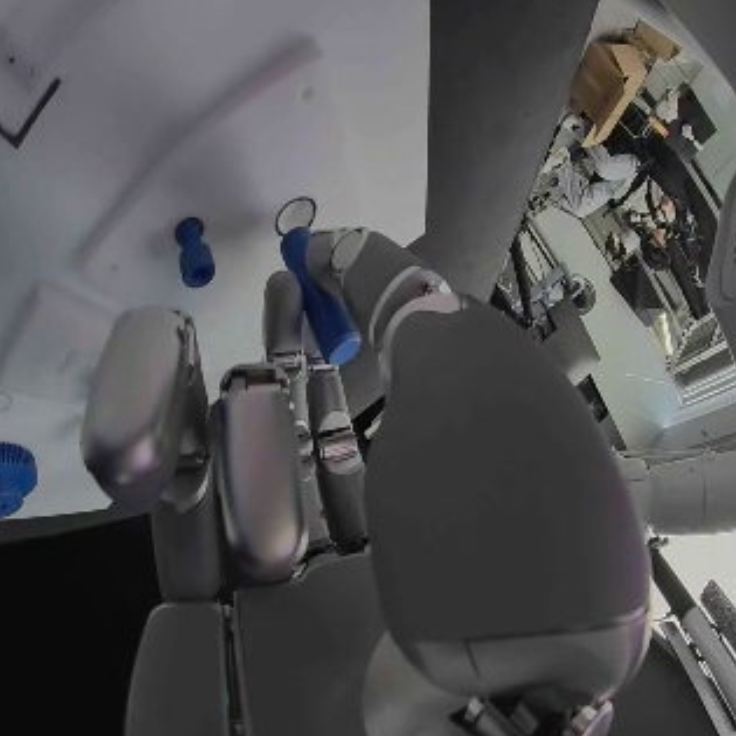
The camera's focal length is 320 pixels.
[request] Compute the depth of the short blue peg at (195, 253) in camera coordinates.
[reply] Roughly 10.5 centimeters.
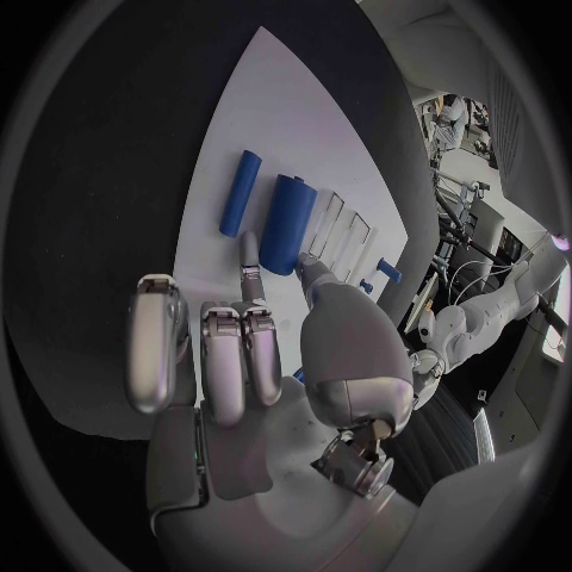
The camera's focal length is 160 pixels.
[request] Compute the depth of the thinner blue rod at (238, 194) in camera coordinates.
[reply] Roughly 10.1 centimeters.
